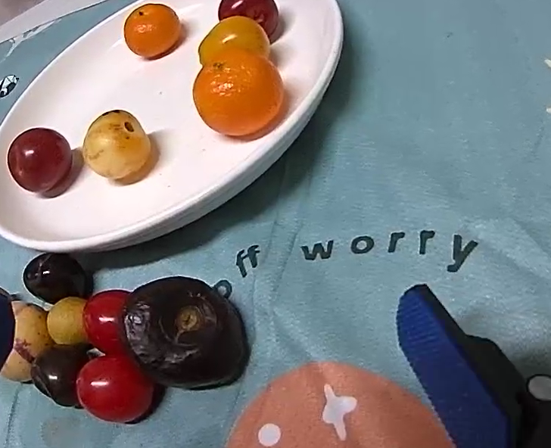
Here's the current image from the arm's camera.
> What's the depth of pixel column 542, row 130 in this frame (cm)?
16.6 centimeters
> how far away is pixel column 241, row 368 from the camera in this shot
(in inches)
6.8 inches
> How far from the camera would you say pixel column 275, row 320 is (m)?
0.180 meters
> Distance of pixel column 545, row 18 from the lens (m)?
0.192 meters
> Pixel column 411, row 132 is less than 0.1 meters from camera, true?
no
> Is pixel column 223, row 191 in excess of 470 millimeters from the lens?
no
